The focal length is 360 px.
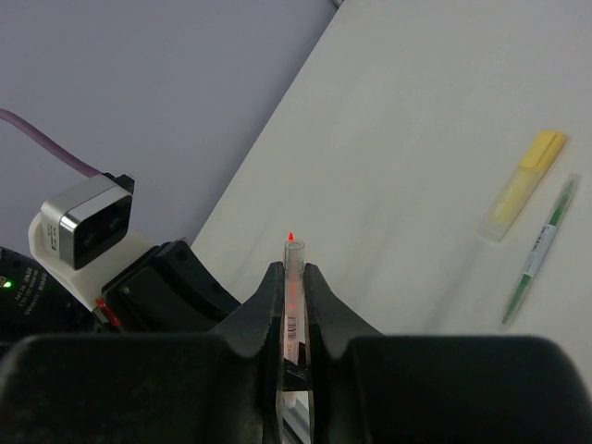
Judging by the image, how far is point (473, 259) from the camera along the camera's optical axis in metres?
0.341

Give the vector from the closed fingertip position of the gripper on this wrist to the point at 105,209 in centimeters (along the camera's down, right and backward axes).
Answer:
(-2.8, -10.4, -4.7)

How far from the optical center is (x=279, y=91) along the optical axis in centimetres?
81.0

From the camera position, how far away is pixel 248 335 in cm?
7.8

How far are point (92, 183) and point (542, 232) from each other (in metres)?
0.342

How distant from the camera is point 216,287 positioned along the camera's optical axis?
24.2cm

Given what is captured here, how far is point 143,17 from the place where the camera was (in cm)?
62.3

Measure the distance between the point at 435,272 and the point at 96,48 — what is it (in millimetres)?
631

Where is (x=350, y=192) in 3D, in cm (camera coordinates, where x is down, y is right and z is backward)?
(-4.6, 6.9, -50.0)

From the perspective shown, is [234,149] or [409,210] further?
[234,149]

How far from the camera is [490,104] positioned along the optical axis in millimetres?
409

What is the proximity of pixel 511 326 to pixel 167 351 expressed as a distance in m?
0.328

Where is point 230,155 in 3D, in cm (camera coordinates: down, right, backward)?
(-15.2, -15.0, -78.6)

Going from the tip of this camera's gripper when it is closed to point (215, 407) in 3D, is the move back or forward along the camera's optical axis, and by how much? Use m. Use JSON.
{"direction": "back", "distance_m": 0.106}

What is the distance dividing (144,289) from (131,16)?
59.5 cm

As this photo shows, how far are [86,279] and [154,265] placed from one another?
0.127 ft

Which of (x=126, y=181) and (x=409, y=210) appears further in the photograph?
(x=409, y=210)

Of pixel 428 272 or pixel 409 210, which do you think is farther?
pixel 409 210

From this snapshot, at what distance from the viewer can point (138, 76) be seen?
643 millimetres

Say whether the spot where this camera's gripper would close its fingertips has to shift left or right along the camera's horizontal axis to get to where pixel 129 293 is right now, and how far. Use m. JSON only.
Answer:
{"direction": "left", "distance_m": 0.097}

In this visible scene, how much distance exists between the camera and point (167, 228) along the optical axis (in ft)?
2.459

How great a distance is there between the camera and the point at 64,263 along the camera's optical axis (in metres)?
0.202

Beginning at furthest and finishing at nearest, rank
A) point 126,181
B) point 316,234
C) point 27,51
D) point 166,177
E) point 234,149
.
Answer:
point 234,149
point 166,177
point 27,51
point 316,234
point 126,181

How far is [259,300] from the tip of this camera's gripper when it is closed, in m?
0.047

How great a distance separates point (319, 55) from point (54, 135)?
0.518m

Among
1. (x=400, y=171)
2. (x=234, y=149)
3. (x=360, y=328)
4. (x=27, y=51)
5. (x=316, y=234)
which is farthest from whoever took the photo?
(x=234, y=149)

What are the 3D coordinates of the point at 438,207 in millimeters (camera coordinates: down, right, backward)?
(-20, 151, -393)
